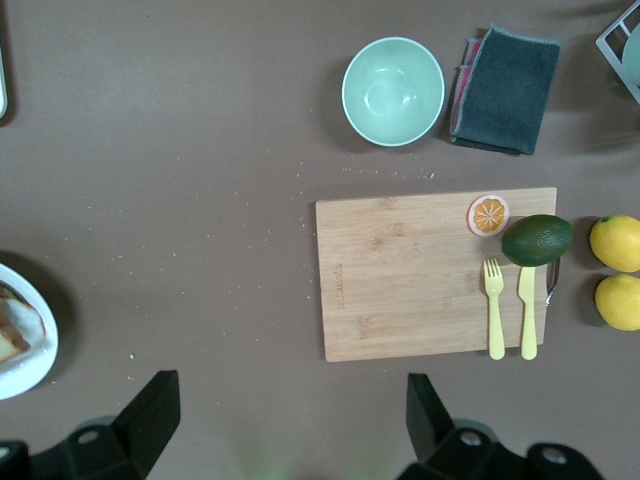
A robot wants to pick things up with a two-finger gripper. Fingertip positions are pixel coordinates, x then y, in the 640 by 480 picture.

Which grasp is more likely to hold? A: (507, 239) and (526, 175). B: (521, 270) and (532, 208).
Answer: B

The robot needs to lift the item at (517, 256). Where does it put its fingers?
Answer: [[516, 270], [551, 208]]

